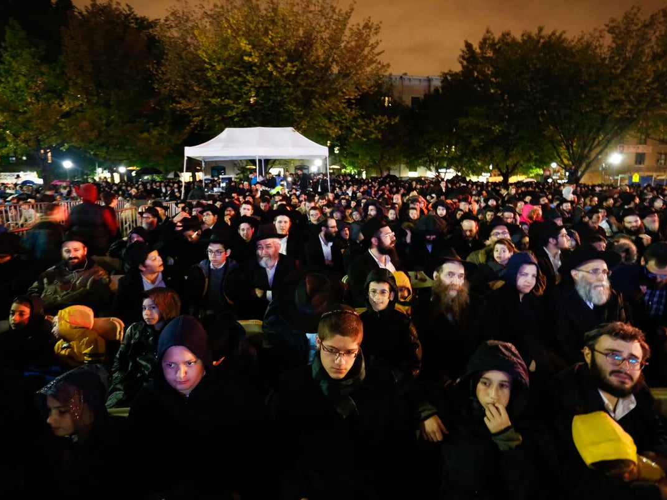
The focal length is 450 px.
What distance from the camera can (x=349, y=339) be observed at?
101 inches

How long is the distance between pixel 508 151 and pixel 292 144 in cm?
2317

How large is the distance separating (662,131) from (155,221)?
37074 mm

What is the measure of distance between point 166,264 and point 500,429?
5.06m

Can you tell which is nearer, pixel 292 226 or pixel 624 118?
pixel 292 226

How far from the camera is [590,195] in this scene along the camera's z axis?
56.3 feet

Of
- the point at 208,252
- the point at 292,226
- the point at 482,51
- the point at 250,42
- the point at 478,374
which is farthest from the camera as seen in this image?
the point at 482,51

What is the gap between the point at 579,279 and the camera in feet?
13.3

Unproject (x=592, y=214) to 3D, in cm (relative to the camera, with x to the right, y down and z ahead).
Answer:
(488, -66, 839)

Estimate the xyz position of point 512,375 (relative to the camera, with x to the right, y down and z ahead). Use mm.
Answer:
(977, 688, 2439)

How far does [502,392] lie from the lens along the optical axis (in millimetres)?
2417

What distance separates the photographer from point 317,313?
3.63 metres

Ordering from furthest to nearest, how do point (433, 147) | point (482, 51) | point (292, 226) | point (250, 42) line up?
point (433, 147), point (482, 51), point (250, 42), point (292, 226)

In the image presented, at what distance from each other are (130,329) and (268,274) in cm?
186

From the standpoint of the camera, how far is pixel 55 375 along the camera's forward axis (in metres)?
3.65

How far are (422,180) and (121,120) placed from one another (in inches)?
887

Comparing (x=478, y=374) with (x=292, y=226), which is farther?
(x=292, y=226)

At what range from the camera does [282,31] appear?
22.3m

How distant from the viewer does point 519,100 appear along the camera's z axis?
98.8 ft

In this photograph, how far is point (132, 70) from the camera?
2874 centimetres

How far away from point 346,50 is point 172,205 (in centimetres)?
1374

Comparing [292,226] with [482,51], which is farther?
[482,51]

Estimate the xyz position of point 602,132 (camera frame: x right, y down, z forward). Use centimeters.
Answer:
(1802, -786, 2993)
